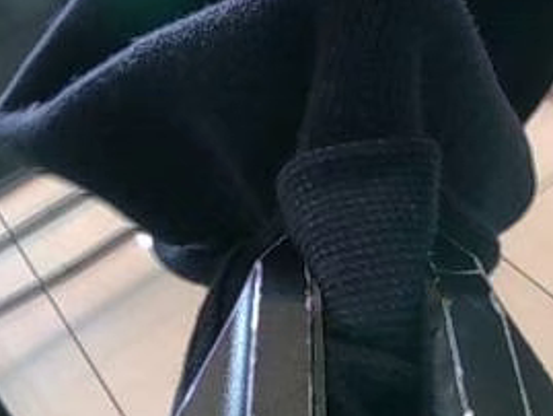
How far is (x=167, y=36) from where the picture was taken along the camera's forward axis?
0.330 ft

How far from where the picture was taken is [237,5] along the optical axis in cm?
9.4

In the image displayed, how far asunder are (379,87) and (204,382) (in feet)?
0.112

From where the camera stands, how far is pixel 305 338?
3.09 inches

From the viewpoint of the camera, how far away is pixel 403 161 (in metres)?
0.084

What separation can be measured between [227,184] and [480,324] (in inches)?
1.67

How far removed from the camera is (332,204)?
8.4cm

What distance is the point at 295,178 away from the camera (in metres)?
0.086

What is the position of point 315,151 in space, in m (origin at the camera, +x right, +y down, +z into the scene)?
(0.004, -0.006, 0.086)

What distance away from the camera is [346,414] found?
3.22 inches

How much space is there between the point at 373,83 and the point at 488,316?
0.026 m

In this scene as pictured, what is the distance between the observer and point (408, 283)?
83mm

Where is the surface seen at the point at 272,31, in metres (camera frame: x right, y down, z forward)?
(0.000, -0.020, 0.092)

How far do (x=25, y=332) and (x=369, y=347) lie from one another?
1.204 meters

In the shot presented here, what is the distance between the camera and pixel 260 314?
0.263 feet

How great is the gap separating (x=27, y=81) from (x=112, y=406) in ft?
3.394

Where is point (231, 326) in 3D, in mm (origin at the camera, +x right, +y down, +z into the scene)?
(-4, 11, 81)
